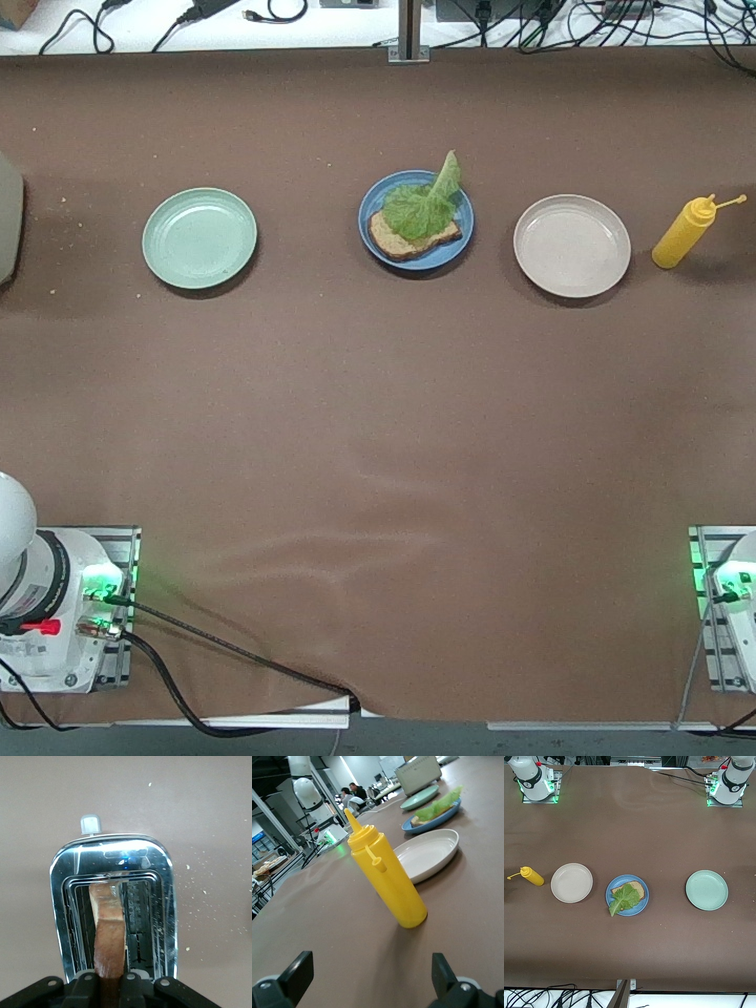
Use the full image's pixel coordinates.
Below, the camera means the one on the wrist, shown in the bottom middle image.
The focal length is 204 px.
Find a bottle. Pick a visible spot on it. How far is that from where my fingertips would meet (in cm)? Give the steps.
Where the fingertips would meet: pixel (374, 956), depth ≈ 16.4 cm
Bottle: pixel (386, 882), depth ≈ 26.0 cm
Ahead = object depth − fingertip depth = 26.0 − 16.4 = 9.6 cm
Right of the fingertips ≈ 0.9 cm
Down from the fingertips ≈ -6.1 cm
Distance = √(ahead² + right² + down²) = √(9.6² + 0.9² + (-6.1)²) = 11.4 cm
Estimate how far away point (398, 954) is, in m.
0.264
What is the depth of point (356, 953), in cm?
30.9
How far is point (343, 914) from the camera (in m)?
0.436
